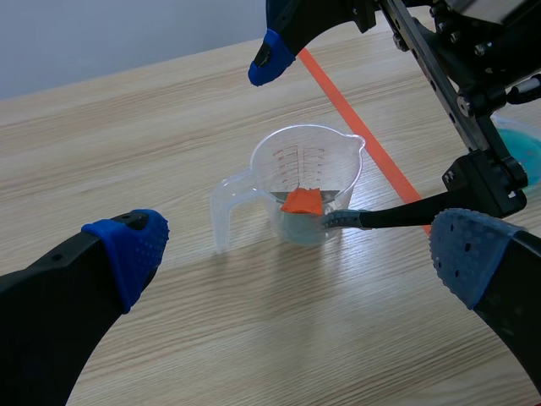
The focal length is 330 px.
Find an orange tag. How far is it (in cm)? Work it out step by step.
Location: (301, 202)
Endpoints: (286, 200), (322, 202)
Size in pixels = √((322 − 286)² + (202 − 200)²) = 36 px
True size ≈ 2.8 cm
Depth = focal length × true size / size in pixels = 330 × 2.8 / 36 = 25.7 cm
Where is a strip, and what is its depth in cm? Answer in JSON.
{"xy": [384, 161], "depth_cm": 38.7}
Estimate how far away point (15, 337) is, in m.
0.062
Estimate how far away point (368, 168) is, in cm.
38.3
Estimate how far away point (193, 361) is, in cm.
27.5
